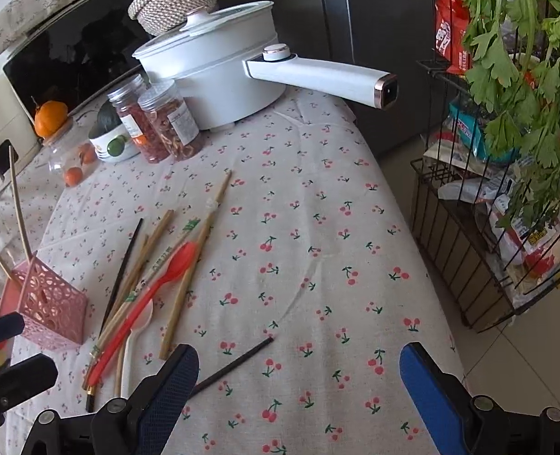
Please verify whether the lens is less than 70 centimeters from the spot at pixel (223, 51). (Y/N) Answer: Y
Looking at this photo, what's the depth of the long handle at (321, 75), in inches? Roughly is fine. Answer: 11 inches
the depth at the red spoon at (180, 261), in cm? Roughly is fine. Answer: 27 centimeters
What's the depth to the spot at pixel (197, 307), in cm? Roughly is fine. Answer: 24 centimeters
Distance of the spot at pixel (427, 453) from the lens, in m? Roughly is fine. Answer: 0.12 meters
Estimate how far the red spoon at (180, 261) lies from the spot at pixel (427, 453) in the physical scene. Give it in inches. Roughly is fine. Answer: 11 inches
